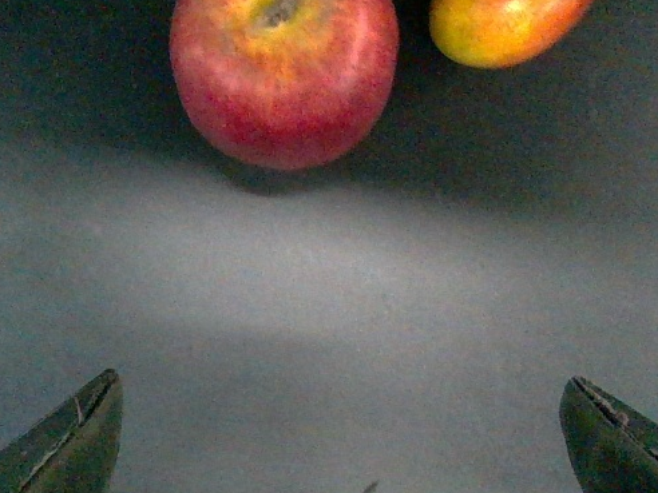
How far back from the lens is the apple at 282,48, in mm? approx. 158 mm
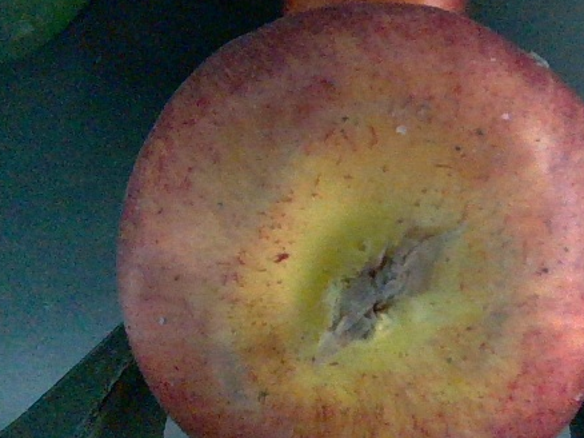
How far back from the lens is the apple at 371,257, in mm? approx. 61 mm
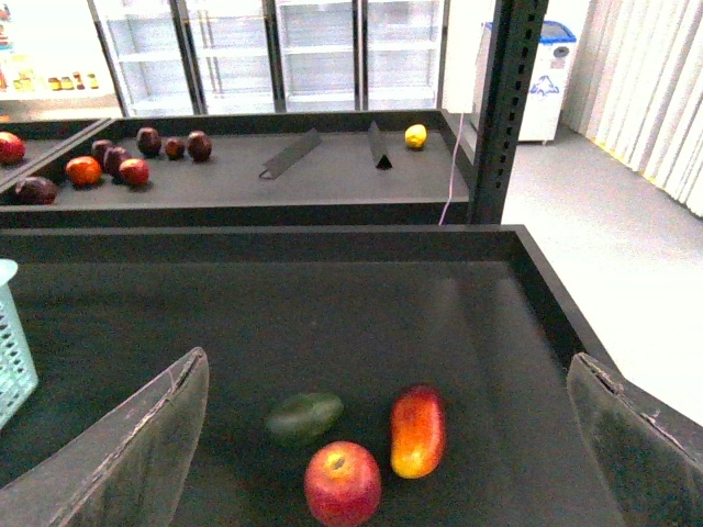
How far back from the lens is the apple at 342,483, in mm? approx. 433 mm
